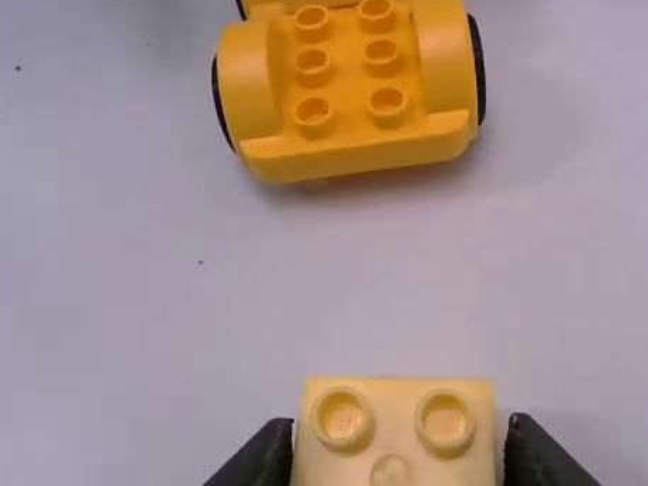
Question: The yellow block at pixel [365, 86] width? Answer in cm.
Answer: 5.5

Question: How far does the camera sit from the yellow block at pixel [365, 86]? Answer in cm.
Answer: 12.6

